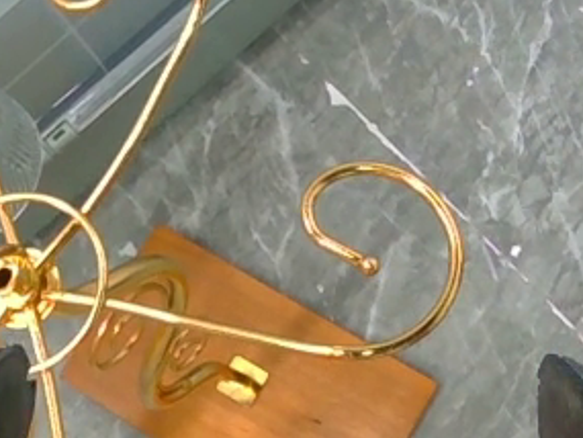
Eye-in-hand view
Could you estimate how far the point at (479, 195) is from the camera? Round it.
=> About 58 cm.
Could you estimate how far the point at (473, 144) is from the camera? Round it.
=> About 59 cm.
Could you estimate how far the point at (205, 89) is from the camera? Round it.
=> About 64 cm.
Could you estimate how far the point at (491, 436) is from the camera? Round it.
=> About 53 cm.
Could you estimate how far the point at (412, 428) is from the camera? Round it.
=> About 53 cm.
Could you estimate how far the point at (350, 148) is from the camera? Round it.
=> About 61 cm.
